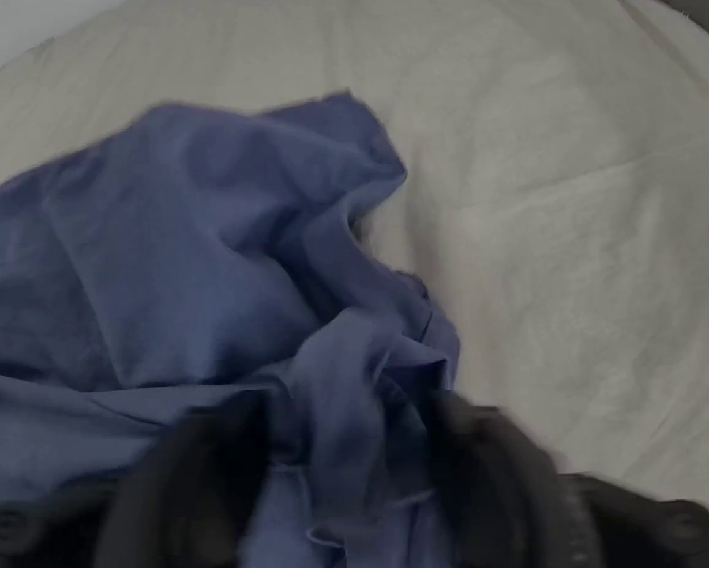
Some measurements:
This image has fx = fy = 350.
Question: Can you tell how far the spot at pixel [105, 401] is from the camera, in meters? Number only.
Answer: 0.126

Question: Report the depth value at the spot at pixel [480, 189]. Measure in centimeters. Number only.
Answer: 17.5

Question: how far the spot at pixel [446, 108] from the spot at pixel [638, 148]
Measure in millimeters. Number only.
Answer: 145

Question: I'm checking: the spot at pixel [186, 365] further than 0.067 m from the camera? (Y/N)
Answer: Y.

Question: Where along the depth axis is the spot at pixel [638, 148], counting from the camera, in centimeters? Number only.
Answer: 17.7

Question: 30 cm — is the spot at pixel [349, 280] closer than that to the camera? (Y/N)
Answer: Y.

